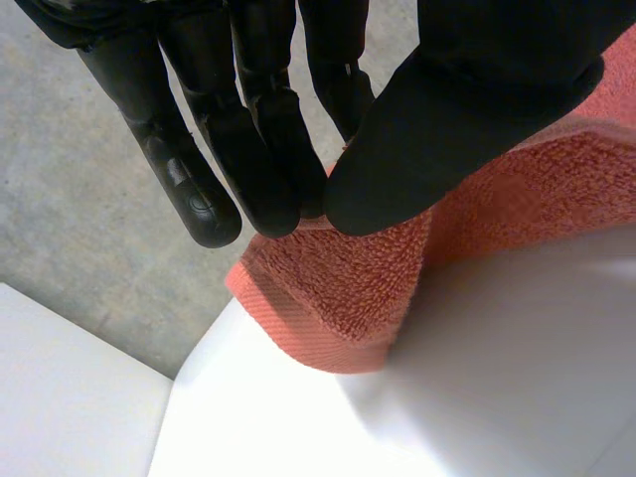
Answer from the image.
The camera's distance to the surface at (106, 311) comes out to 58.4 centimeters.
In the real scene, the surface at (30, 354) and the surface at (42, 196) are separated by 21.7 centimeters, point to point.
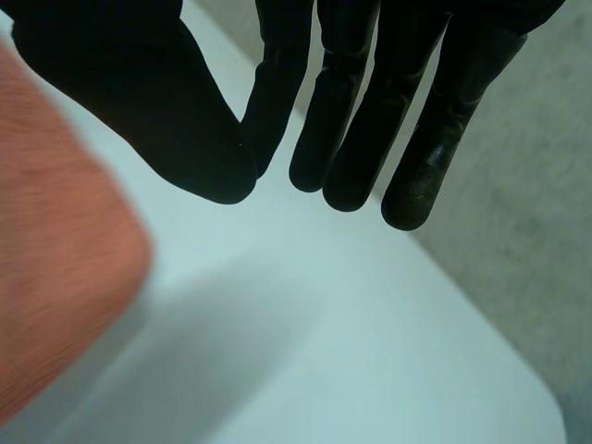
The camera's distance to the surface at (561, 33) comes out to 53.1 centimeters.
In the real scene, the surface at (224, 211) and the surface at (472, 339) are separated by 42.9 centimeters, point to point.
